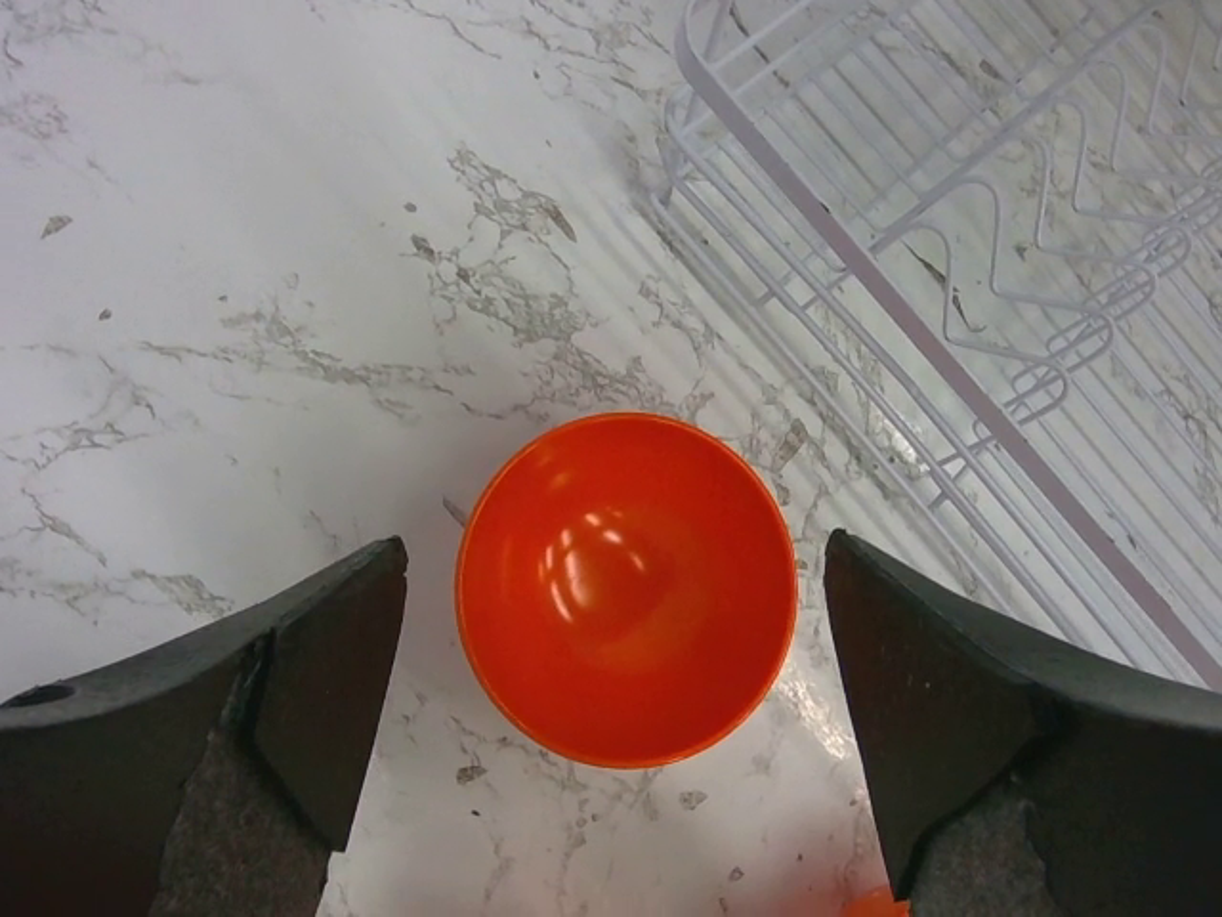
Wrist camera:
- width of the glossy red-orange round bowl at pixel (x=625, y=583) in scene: 111 millimeters
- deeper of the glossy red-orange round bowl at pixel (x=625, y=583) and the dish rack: the dish rack
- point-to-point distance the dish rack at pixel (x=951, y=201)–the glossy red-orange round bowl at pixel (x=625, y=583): 255 millimeters
